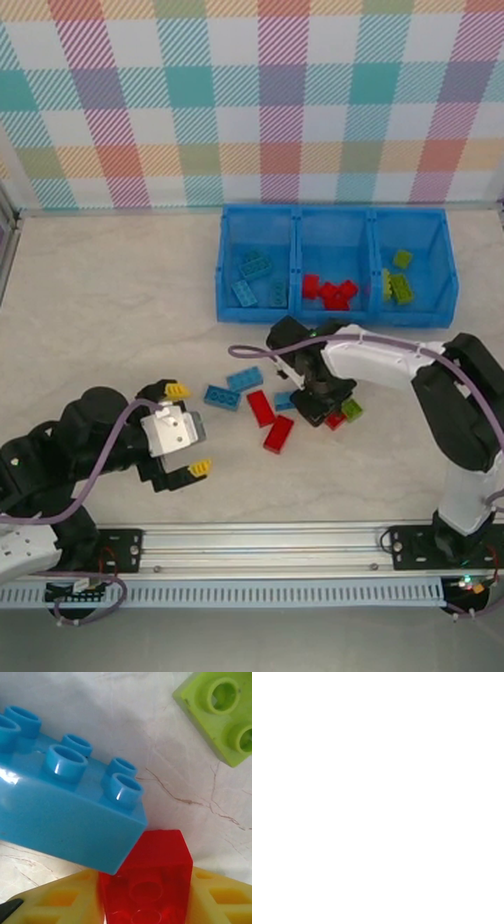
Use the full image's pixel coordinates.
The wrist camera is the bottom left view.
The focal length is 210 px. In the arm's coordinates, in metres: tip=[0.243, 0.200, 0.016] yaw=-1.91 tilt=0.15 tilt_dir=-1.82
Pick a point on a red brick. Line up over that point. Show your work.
Red brick: pixel (150, 866)
Where the gripper would land: (143, 876)
Gap right in the image: about 0.001 m
Gap up in the image: about 0.022 m
Image right, in the arm's axes = (cos(yaw), sin(yaw)) = (cos(-1.91), sin(-1.91)) = (-0.333, -0.943)
Image up, in the arm's axes = (-sin(yaw), cos(yaw)) = (0.943, -0.333)
Move = gap right * image right + gap up * image up = 0.001 * (-0.333, -0.943) + 0.022 * (0.943, -0.333) = (0.020, -0.008) m
Target = tip + move = (0.243, 0.200) + (0.020, -0.008) = (0.263, 0.192) m
Distance to move = sqrt(0.020^2 + (-0.008)^2) = 0.022 m
Already lined up (within 0.02 m)? 0.022 >= 0.02, so no
